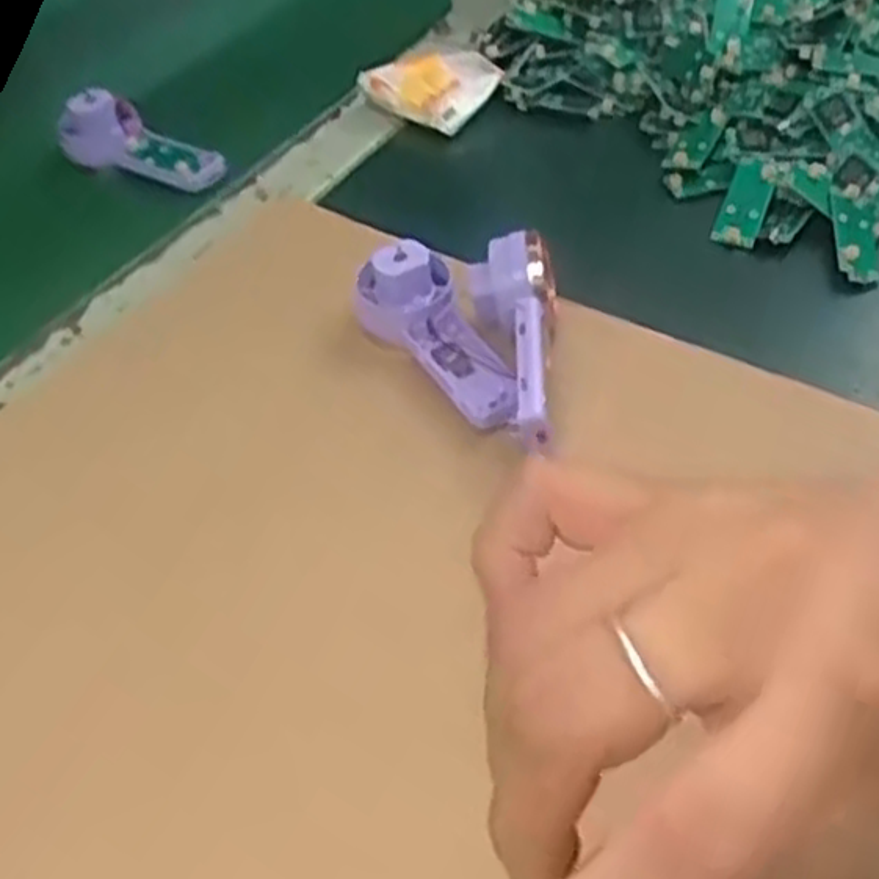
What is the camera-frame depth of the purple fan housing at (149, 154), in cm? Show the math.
Edge pixels: (65, 104), (215, 184)
Physical span parallel to the image plane: about 8.4 cm
Span in the image = sqrt((215 - 65)^2 + (184 - 104)^2) = 170 px
Focal length: about 1050 px
Distance = focal length * physical span / span in the image = 1050 * 8.4 / 170 = 51.9 cm
